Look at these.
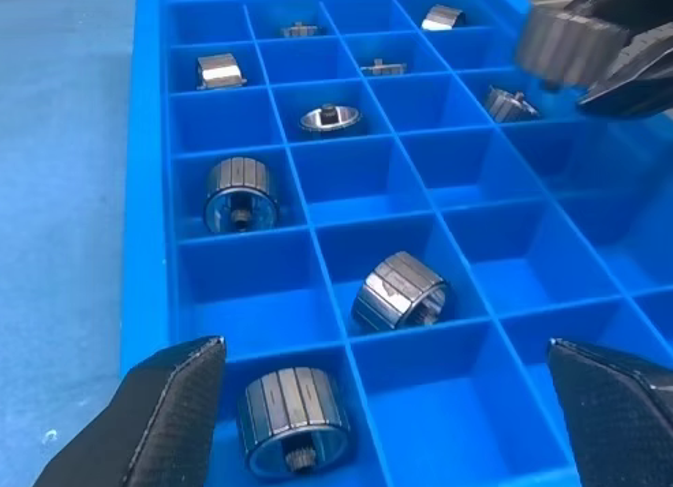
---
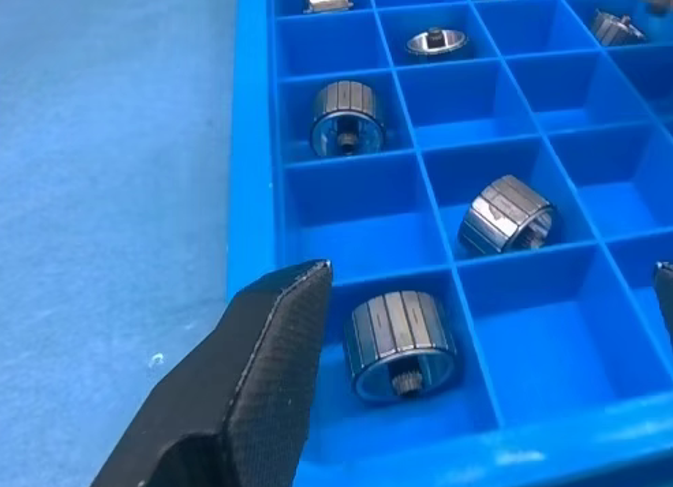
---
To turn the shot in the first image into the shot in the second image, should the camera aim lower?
yes
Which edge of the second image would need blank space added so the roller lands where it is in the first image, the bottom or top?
top
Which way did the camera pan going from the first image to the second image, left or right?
left
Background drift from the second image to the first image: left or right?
left
